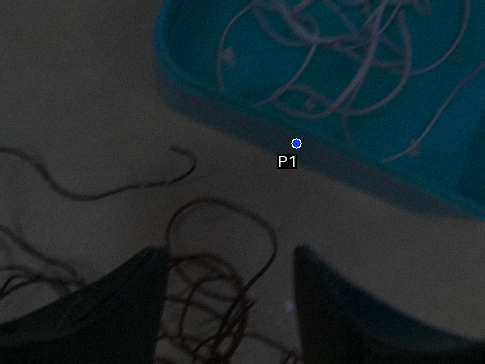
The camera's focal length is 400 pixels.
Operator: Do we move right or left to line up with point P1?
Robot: right
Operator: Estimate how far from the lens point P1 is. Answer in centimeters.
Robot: 17.4 cm
